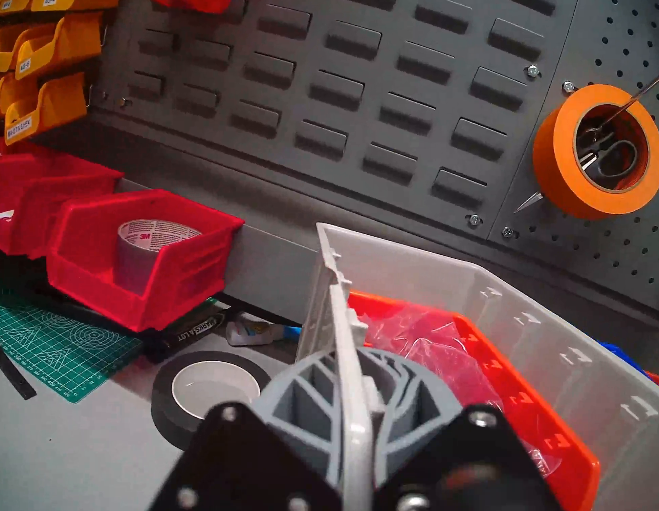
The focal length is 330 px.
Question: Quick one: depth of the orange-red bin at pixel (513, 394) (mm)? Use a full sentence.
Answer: Measured from the camera, the orange-red bin at pixel (513, 394) is 158 mm away.

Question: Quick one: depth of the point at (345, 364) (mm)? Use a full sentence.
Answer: Measured from the camera, the point at (345, 364) is 96 mm away.

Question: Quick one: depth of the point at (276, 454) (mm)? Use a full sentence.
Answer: Measured from the camera, the point at (276, 454) is 62 mm away.

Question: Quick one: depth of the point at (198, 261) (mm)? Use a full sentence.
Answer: Measured from the camera, the point at (198, 261) is 287 mm away.

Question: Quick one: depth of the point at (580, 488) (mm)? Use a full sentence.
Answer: Measured from the camera, the point at (580, 488) is 108 mm away.

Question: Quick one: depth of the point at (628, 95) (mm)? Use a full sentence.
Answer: Measured from the camera, the point at (628, 95) is 228 mm away.

